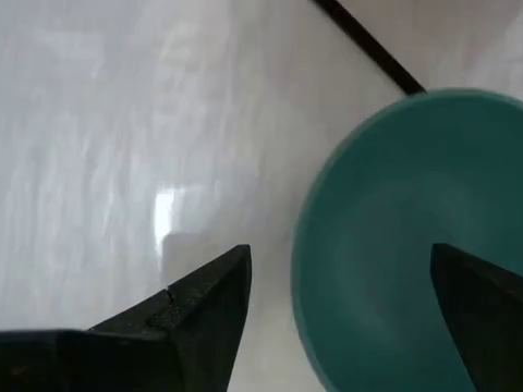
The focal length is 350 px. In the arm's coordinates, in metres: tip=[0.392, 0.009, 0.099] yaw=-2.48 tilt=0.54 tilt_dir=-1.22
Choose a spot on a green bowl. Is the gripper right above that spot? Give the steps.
Green bowl: at (471, 218)
Going straight down, the gripper lands at: (298, 259)
Gap right in the image ≈ 0.101 m
Gap up in the image ≈ 0.024 m
Image right, in the arm's axes = (cos(yaw), sin(yaw)) = (cos(-2.48), sin(-2.48)) = (-0.789, -0.614)
Image up, in the arm's axes = (-sin(yaw), cos(yaw)) = (0.614, -0.789)
Move = gap right × image right + gap up × image up = 0.101 × (-0.789, -0.614) + 0.024 × (0.614, -0.789) = (-0.065, -0.081) m
Goal = tip + move = (0.392, 0.009) + (-0.065, -0.081) = (0.327, -0.072) m
Distance to move = √((-0.065)² + (-0.081)²) = 0.104 m
Lined up (within 0.02 m)? 0.104 ≥ 0.02, so no
